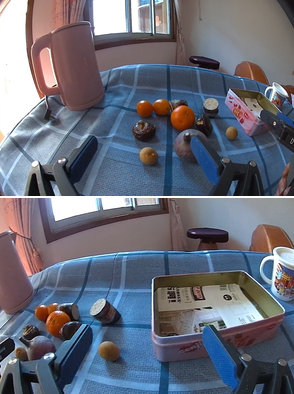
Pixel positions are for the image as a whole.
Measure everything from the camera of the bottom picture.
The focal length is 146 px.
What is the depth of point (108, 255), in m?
0.396
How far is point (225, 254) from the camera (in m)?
0.321
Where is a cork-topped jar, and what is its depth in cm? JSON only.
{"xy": [105, 311], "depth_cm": 22.7}
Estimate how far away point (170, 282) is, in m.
0.285
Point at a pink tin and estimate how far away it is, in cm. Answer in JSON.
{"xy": [249, 336], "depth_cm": 14.9}
